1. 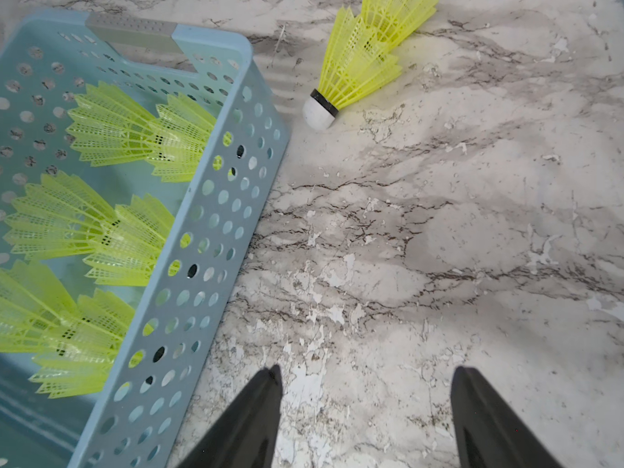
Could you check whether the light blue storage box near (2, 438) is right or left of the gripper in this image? Left
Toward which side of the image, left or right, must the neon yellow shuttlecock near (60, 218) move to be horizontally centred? Right
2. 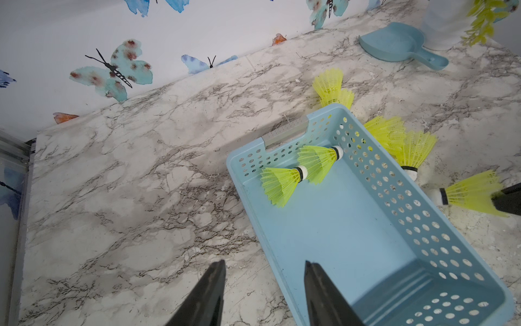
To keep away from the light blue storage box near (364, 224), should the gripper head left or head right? Left
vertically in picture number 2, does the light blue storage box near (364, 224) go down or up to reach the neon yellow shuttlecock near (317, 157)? Up
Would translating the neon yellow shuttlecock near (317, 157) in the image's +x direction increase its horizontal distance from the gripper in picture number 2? Yes
